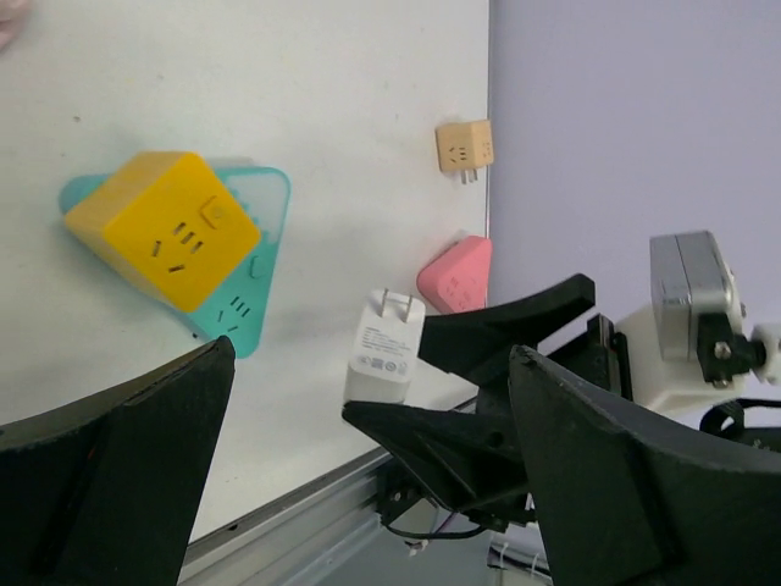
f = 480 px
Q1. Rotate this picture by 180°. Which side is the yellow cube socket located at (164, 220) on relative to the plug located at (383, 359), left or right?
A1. right

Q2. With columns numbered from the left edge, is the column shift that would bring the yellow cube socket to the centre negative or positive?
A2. positive

